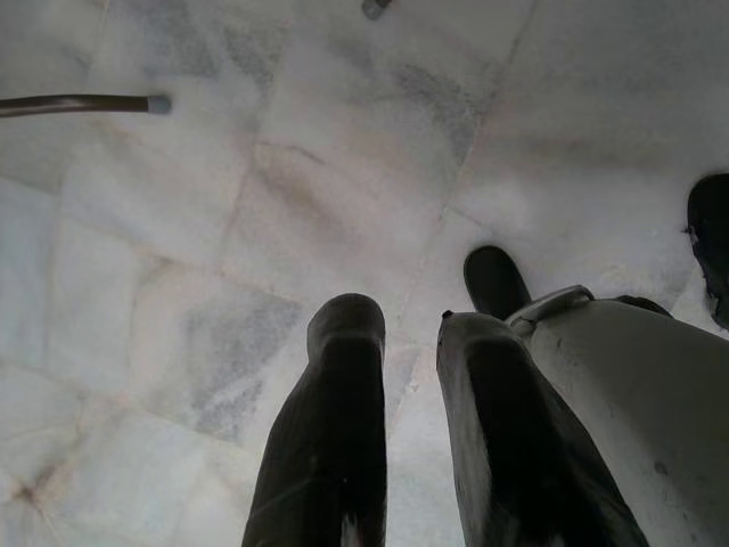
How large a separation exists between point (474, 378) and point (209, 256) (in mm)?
679

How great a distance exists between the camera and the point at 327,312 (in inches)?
3.69

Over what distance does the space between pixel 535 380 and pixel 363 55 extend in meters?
0.645

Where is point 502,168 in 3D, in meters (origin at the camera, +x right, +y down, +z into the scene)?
(0.181, -0.141, 0.622)

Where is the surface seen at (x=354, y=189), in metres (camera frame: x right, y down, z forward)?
(-0.018, -0.117, 0.654)

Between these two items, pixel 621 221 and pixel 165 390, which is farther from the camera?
pixel 165 390

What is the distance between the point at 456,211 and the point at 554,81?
0.207 meters

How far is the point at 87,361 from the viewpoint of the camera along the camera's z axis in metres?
0.755

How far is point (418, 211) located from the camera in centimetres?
64.4

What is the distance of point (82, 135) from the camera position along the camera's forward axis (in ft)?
2.319

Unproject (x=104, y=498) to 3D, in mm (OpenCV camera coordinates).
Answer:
(-448, 383, 785)

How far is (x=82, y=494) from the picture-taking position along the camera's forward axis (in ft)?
2.592

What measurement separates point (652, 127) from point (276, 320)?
571 mm

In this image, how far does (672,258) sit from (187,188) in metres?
0.679

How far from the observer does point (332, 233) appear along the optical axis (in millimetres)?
666

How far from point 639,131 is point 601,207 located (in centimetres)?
10.5

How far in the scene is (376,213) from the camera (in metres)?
0.653

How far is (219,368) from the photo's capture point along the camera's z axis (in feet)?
2.356

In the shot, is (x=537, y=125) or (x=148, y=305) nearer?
(x=537, y=125)

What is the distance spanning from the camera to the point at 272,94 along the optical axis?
2.146 feet

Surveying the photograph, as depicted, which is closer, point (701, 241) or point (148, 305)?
point (701, 241)
